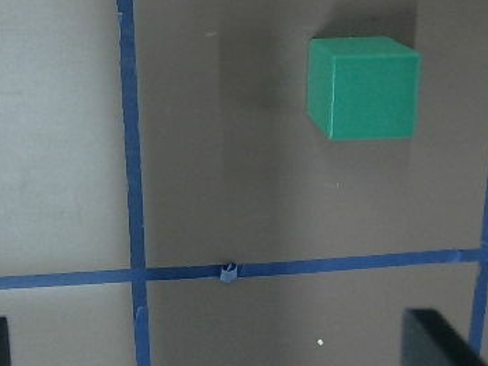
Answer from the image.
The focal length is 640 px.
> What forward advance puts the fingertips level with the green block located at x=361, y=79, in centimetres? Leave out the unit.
20.8
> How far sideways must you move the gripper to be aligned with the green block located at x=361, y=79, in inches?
4.2 right
